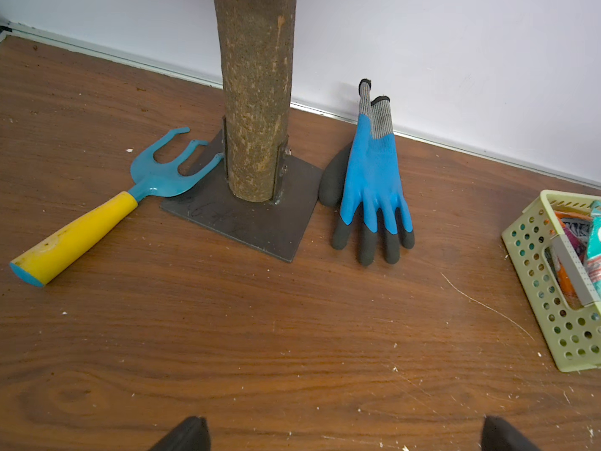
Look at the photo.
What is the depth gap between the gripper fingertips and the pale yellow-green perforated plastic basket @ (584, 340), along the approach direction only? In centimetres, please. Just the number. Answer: 18.8
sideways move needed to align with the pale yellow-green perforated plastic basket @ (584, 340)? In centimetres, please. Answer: right: 27.6
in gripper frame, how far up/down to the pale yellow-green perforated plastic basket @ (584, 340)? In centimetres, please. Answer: down: 13.2
